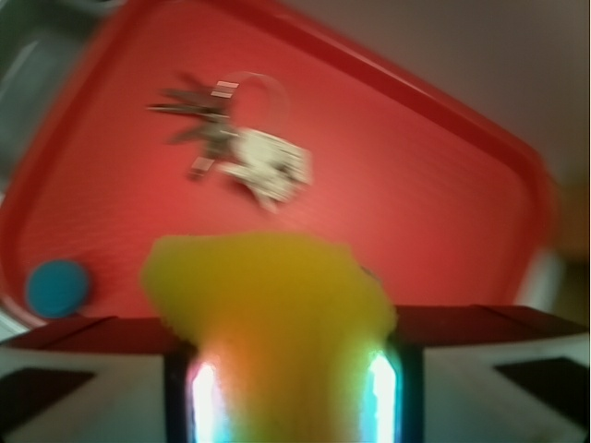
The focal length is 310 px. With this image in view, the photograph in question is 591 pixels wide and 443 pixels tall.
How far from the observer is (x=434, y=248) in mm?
280

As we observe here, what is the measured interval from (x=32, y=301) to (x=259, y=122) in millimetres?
240

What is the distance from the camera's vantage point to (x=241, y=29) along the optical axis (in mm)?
270

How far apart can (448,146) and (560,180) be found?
13.1 cm

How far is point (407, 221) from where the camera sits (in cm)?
27.9

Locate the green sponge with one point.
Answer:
(269,313)

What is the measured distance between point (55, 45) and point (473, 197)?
42.1 centimetres

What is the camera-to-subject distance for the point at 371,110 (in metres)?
0.279

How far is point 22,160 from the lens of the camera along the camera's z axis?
0.248 m

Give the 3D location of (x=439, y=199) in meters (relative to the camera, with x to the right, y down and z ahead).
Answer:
(0.149, -0.025, 0.283)

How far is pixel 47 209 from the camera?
25.0cm

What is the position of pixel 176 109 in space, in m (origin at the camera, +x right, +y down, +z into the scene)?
(-0.090, -0.101, 0.261)

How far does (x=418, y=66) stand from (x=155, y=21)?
9.64 inches

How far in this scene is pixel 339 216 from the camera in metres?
0.272

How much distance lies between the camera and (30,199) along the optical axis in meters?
0.247
